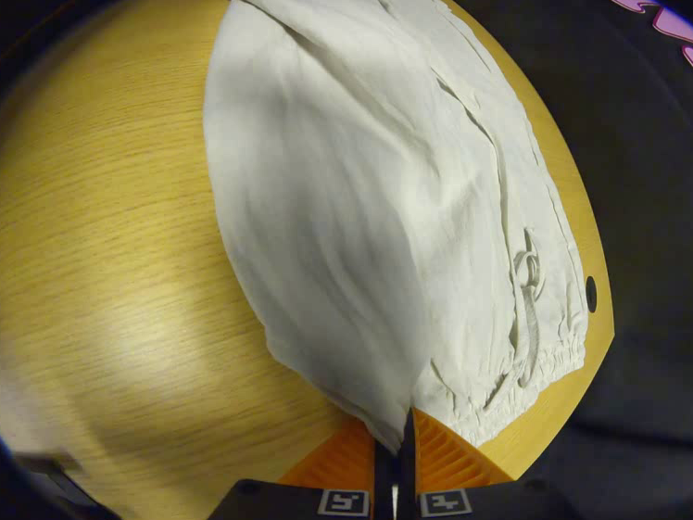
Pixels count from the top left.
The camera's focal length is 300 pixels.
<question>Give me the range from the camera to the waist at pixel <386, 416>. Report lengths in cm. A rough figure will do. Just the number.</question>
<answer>11</answer>
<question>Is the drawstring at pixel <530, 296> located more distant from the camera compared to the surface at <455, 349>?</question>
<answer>Yes</answer>
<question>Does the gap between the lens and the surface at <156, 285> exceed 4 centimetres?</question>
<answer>Yes</answer>
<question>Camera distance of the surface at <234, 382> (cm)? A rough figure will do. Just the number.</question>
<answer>10</answer>
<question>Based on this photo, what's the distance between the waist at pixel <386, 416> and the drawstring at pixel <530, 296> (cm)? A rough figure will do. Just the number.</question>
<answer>15</answer>
